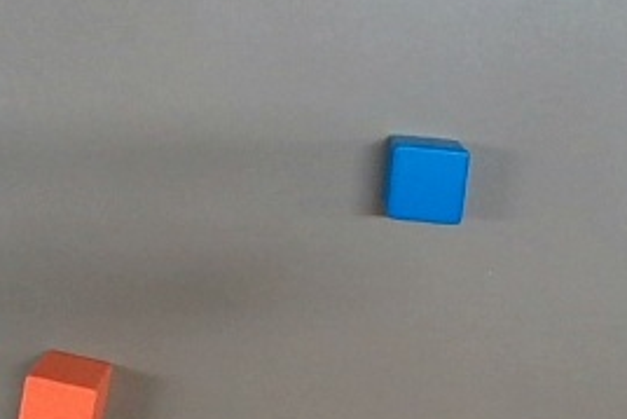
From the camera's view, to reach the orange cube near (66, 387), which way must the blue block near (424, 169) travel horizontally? left
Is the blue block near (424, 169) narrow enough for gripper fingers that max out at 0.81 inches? no
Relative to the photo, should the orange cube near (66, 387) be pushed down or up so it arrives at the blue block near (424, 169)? up
